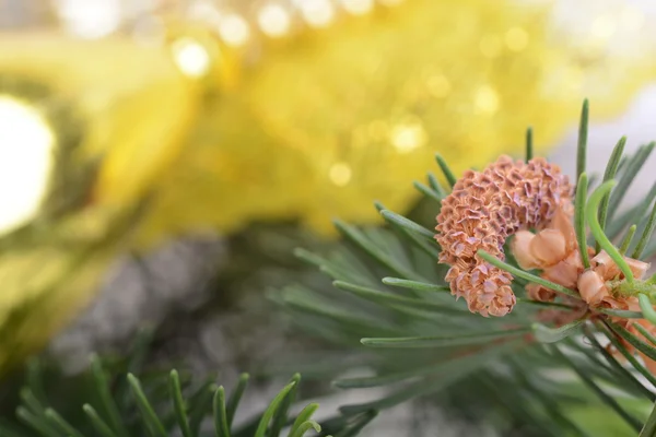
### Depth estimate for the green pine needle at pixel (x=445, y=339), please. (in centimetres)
Its depth is about 12.6 cm.

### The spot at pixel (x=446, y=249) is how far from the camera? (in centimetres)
Roughly 11.4 cm.

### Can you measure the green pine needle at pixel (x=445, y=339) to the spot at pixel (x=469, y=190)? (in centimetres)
Somewhere around 2.2 cm.

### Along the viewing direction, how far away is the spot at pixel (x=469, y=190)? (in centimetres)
Around 11.6 cm.

